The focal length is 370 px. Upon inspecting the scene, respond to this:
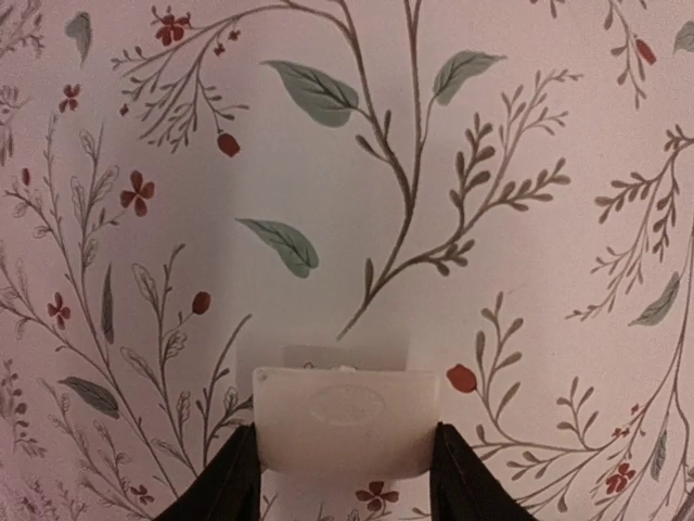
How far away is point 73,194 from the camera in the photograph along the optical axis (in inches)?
4.34

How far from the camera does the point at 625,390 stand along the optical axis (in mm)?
102

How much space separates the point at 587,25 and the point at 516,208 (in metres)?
0.072

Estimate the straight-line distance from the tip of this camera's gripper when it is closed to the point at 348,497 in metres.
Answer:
0.041

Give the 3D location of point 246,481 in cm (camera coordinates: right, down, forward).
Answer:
(-2.5, 5.9, 8.2)

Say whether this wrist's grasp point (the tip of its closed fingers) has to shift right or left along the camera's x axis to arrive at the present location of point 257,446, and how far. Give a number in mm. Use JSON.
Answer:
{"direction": "left", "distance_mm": 24}

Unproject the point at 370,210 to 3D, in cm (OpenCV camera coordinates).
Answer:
(0.7, -1.2, 10.3)

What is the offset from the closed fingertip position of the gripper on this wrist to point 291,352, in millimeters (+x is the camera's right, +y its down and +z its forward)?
(-16, -23, 17)

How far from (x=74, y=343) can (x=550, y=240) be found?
0.571 ft

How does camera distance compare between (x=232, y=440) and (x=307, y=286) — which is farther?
(x=307, y=286)

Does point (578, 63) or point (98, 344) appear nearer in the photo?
point (578, 63)

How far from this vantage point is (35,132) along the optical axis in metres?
0.110

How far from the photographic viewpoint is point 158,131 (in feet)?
0.345

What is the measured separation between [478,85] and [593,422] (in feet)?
0.400

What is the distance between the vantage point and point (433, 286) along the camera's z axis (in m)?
0.104

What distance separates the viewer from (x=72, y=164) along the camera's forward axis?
0.109 metres

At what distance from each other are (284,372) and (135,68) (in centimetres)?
11.1

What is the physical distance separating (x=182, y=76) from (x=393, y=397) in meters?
0.114

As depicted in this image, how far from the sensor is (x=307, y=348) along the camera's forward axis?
0.109m

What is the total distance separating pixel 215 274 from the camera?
0.356 ft

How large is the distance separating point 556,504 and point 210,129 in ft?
0.614

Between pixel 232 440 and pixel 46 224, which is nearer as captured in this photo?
pixel 232 440

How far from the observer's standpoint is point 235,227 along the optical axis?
10.6cm

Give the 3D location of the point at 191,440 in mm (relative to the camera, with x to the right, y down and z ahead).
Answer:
(-56, 68, 117)

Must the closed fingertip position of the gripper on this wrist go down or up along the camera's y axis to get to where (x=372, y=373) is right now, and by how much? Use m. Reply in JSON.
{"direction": "up", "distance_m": 0.023}
